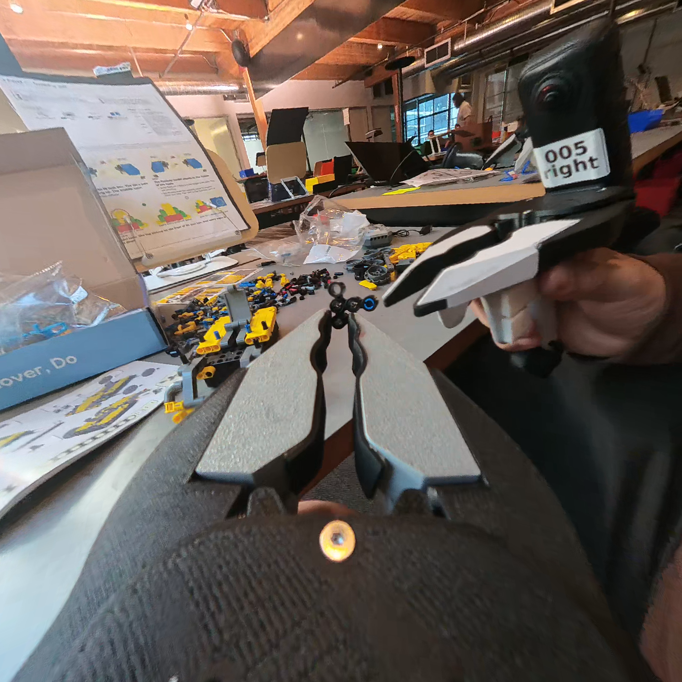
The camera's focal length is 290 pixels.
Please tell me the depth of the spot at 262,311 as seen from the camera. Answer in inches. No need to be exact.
13
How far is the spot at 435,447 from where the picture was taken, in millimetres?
70
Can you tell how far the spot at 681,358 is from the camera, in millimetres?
202
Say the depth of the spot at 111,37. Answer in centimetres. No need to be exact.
451
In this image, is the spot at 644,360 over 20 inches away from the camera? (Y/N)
N
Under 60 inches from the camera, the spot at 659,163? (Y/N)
N
